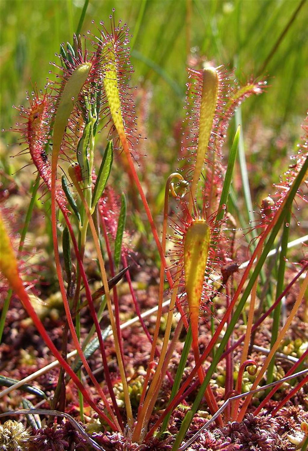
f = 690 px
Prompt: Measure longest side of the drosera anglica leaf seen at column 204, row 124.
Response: ~3.2 centimeters

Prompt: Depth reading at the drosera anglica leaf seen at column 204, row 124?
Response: ~15.0 centimeters

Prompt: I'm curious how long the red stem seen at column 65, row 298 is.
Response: ~5.7 centimeters

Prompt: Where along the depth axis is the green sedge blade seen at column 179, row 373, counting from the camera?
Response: ~15.7 centimeters

